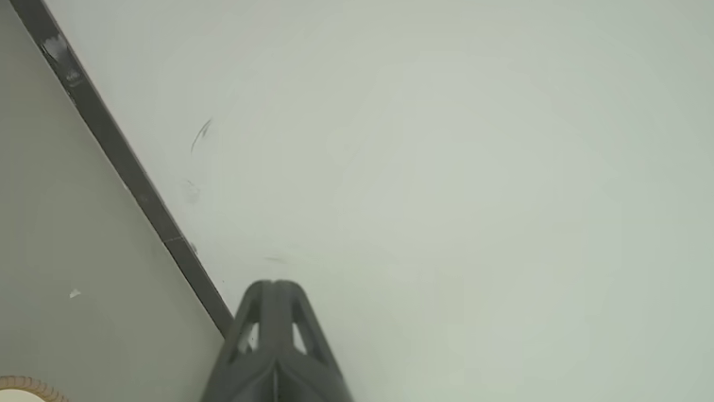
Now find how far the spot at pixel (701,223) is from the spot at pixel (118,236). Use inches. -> The distance is about 35.1 inches.
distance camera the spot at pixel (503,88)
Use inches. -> It's roughly 26.2 inches from the lens.
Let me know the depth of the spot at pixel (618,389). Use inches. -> 37.1 inches.
